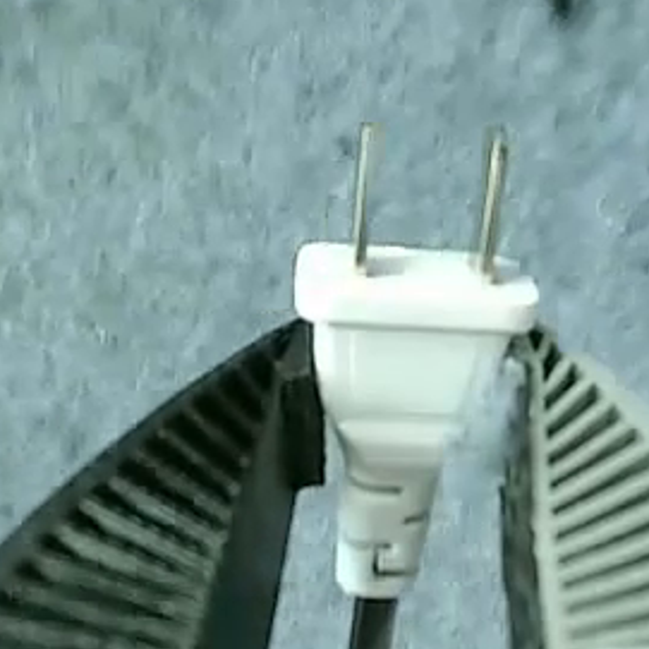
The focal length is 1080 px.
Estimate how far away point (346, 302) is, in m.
0.117
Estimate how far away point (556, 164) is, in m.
0.212
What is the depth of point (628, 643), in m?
0.081
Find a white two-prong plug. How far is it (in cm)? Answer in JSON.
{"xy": [417, 324], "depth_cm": 11.8}
